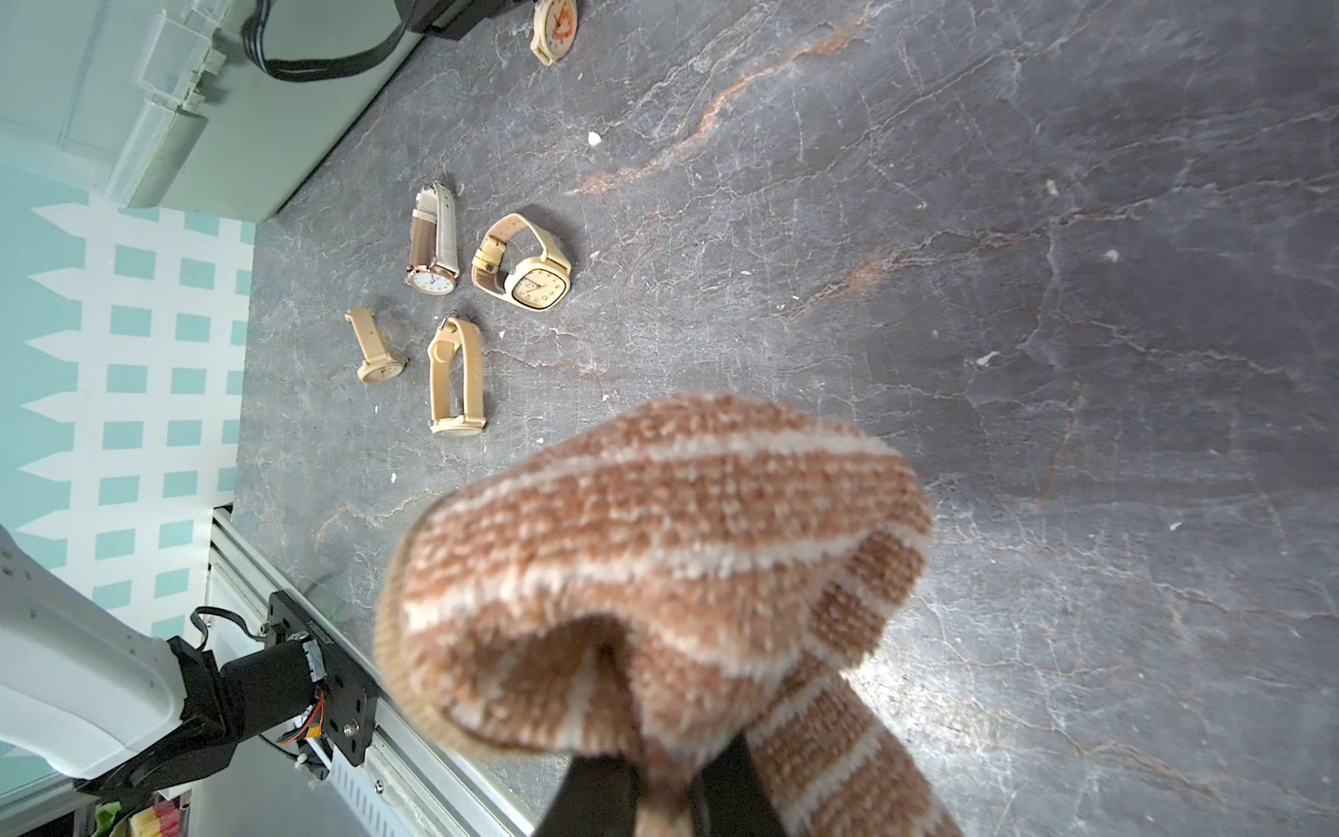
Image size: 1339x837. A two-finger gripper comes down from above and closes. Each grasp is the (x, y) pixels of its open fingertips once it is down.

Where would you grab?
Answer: [[516, 309], [578, 244]]

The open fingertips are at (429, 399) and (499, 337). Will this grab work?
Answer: Yes

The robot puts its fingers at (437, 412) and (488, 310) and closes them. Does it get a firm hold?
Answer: Yes

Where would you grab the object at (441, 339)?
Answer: [[444, 440], [500, 389]]

